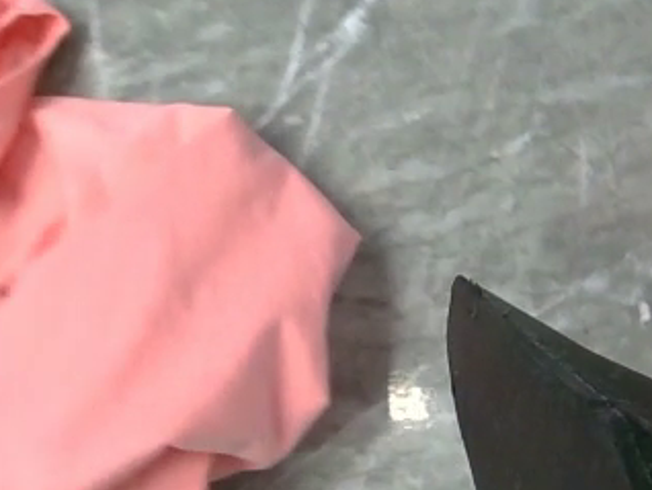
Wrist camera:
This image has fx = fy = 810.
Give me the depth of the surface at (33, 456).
29.3 cm from the camera.
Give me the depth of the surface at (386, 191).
36.1 cm from the camera.
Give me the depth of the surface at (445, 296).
33.9 cm from the camera.
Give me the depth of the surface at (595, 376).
10.4 cm from the camera.
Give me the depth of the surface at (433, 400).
32.9 cm from the camera.
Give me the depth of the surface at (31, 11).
44.2 cm from the camera.
